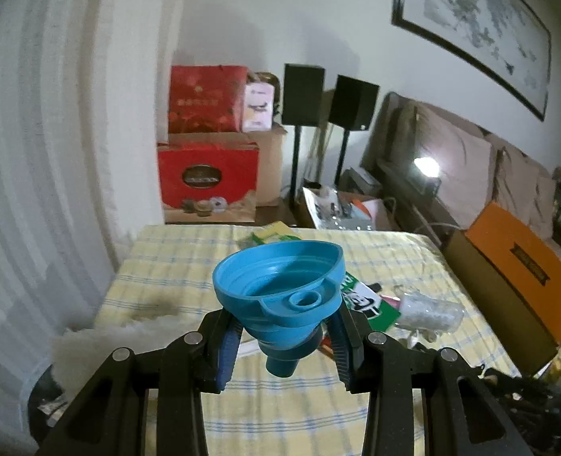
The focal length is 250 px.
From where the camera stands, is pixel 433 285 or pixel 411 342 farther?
pixel 433 285

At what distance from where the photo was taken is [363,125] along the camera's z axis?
953mm

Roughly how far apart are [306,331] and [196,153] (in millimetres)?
637

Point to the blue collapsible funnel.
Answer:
(281,288)

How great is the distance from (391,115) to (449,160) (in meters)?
0.359

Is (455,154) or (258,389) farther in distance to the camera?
(455,154)

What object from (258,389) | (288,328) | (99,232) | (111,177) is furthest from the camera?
(99,232)

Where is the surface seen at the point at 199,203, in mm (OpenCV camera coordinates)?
(-242, -75, 714)

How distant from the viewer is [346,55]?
3.072 ft

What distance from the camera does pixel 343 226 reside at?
0.759 m

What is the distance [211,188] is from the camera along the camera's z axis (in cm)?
69.8

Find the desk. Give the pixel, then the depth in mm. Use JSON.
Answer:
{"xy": [286, 432], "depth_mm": 177}

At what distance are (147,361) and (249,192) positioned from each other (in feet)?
2.255

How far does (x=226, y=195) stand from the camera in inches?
28.44

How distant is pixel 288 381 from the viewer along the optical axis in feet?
0.742

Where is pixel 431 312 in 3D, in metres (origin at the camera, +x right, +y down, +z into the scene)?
(0.210, 0.117, 0.282)

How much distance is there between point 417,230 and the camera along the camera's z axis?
70.6 centimetres

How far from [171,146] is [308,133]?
72.2 centimetres

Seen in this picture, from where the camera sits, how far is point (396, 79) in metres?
1.009
